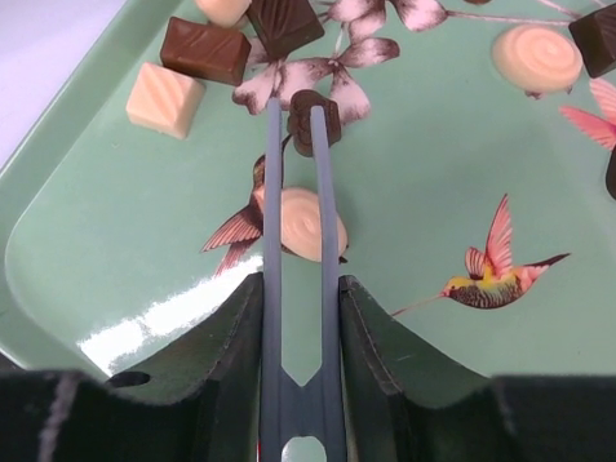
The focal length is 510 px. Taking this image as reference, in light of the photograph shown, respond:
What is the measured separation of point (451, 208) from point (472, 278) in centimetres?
3.2

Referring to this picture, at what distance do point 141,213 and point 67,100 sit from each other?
56 millimetres

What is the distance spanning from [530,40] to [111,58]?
7.04 inches

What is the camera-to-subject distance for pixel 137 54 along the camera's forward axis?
0.222 m

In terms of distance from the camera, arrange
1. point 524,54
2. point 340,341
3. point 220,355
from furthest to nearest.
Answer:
1. point 524,54
2. point 340,341
3. point 220,355

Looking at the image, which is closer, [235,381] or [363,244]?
[235,381]

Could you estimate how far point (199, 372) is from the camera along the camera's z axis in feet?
0.260

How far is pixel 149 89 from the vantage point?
8.24 inches

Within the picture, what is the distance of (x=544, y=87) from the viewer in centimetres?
21.9

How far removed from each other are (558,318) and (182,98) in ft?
0.621

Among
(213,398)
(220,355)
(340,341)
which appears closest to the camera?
(213,398)

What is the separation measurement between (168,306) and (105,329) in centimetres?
3.0

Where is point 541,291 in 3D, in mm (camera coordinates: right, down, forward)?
(104, 27, 224)

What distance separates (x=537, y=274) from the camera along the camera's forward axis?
22.4cm

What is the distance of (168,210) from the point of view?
0.224 metres

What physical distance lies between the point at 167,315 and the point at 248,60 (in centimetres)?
11.9

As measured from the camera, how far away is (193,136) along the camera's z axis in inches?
8.82

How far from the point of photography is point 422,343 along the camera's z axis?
9.3 cm

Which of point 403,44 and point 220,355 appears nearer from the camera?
point 220,355

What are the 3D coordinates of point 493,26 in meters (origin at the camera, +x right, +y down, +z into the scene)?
(0.083, -0.092, 0.225)

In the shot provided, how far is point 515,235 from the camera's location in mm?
224

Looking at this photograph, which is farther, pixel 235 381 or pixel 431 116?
pixel 431 116

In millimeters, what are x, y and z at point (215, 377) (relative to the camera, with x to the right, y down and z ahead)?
(-14, 22, 76)
